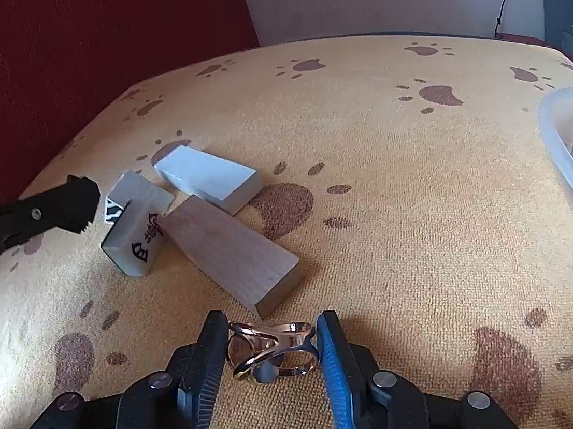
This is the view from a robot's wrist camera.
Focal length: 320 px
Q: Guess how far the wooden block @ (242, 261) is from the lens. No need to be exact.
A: Depth: 14 centimeters.
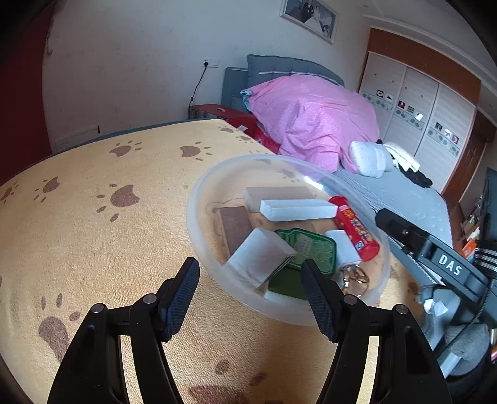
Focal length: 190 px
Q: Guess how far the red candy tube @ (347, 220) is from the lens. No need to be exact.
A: Depth: 20 centimeters.
